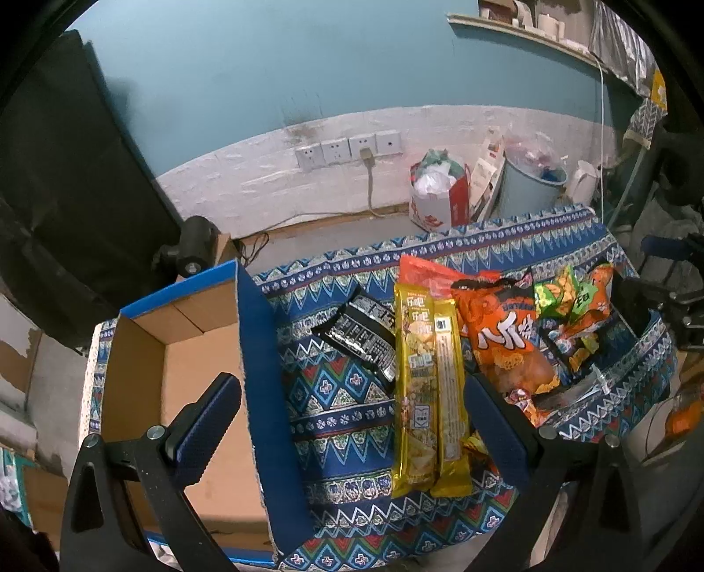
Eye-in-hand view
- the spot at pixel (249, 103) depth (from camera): 59.0 centimeters.
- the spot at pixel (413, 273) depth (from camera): 34.6 centimeters.
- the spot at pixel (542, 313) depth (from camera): 28.4 centimeters.
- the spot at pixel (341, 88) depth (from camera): 59.5 centimeters.
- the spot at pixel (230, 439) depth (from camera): 28.6 centimeters.
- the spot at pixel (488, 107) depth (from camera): 63.7 centimeters.
